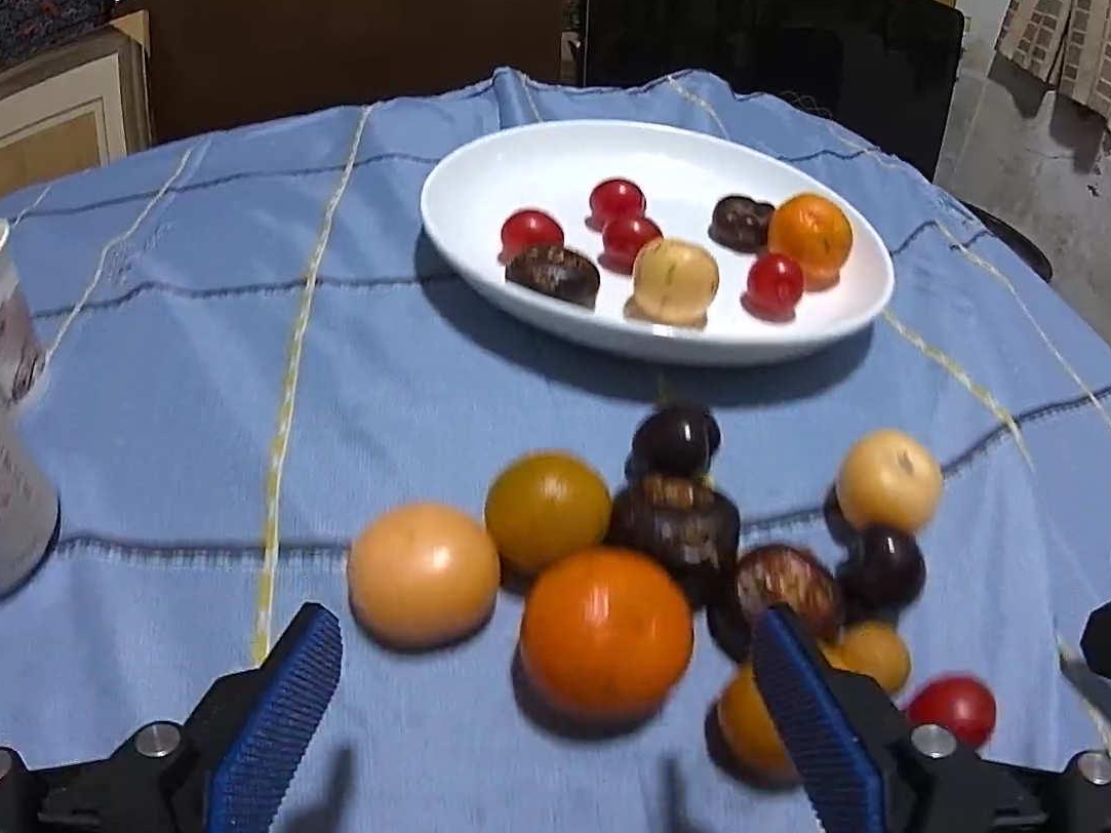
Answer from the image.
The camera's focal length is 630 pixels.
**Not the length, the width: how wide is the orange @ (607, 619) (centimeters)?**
4.5cm

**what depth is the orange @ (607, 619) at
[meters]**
0.150m

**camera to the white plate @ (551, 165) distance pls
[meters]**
0.380m

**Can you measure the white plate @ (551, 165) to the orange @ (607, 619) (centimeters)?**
32.3cm

